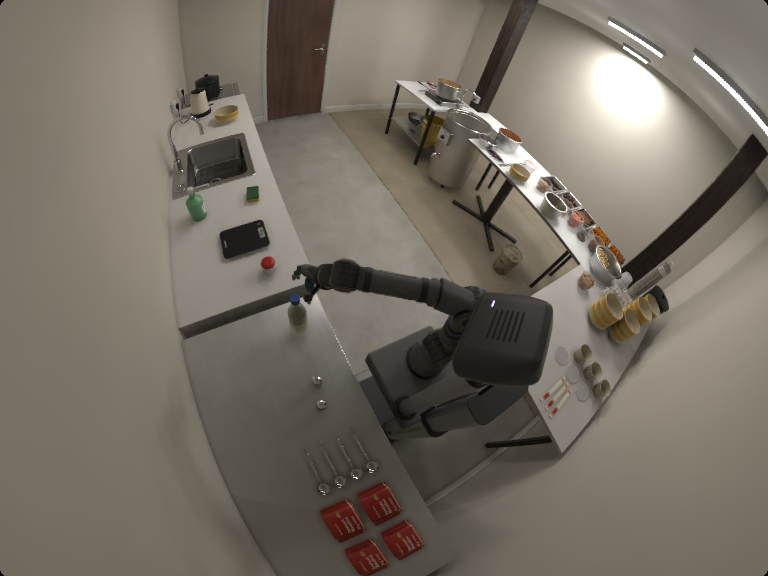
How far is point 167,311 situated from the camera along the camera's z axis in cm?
87.0

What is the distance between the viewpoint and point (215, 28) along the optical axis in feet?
5.948

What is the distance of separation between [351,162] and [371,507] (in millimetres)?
3161

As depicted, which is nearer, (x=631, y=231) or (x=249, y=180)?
(x=249, y=180)

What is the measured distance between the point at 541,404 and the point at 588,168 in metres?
3.142

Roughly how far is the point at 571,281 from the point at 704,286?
1.379 metres

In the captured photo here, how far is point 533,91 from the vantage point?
2.917 meters

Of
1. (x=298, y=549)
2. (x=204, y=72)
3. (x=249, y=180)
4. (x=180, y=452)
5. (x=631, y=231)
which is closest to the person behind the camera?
(x=180, y=452)

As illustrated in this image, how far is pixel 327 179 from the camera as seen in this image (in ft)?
9.259

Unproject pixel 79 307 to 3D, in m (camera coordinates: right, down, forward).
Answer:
(-0.594, 0.038, 0.333)

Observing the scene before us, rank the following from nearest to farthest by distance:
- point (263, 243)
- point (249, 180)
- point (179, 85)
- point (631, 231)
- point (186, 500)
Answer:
point (186, 500), point (263, 243), point (249, 180), point (179, 85), point (631, 231)

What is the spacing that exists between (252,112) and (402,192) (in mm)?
2332

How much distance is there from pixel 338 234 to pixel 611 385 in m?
2.403

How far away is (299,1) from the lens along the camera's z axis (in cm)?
198.7

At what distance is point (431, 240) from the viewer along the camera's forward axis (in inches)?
104.84

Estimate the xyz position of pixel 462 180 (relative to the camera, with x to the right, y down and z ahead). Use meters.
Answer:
(0.880, -1.205, 2.990)

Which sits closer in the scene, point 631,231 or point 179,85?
point 179,85

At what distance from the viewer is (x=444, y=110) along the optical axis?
2.628 meters

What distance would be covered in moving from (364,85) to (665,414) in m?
4.674

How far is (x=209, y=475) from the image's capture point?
2.086 feet

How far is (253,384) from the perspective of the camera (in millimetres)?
913

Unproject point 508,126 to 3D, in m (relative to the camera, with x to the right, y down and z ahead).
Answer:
(1.860, -2.413, 3.551)
